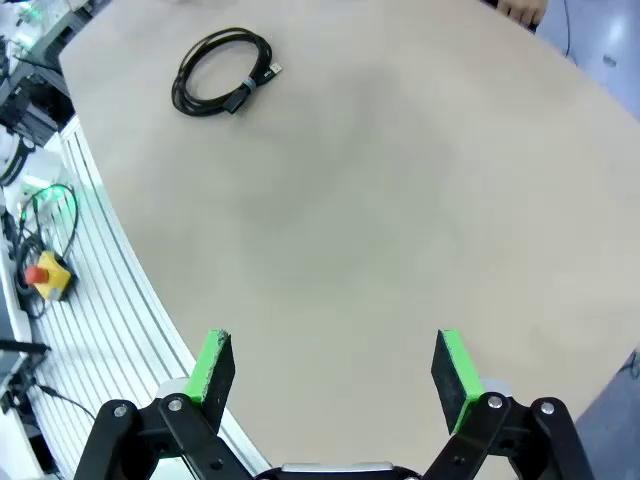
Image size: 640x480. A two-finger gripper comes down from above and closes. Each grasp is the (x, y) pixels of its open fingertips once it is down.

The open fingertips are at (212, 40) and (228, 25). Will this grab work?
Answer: No

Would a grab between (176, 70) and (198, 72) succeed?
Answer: Yes

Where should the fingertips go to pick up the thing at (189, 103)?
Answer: [[169, 109], [196, 88]]

